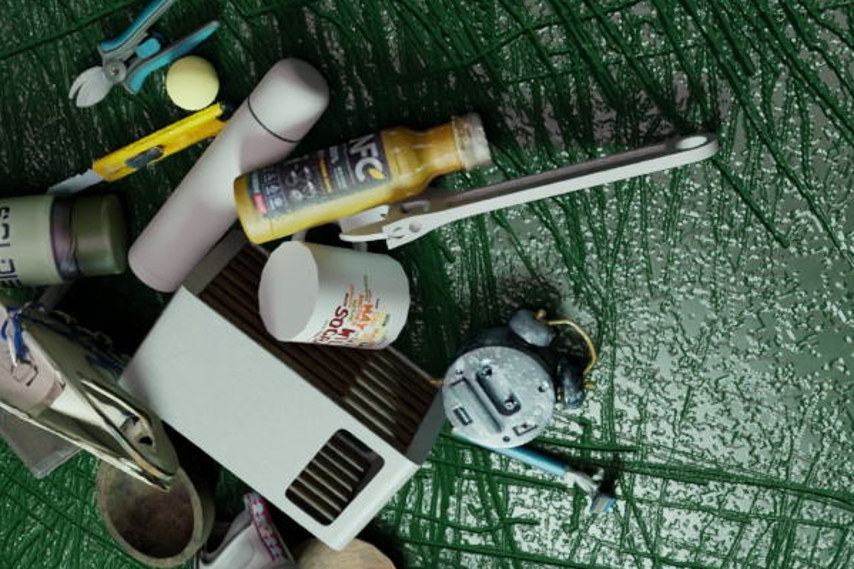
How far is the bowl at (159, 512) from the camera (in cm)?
119.8
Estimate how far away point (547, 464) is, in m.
1.059
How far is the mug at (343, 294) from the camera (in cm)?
100.4
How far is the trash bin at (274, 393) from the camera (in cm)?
105.9
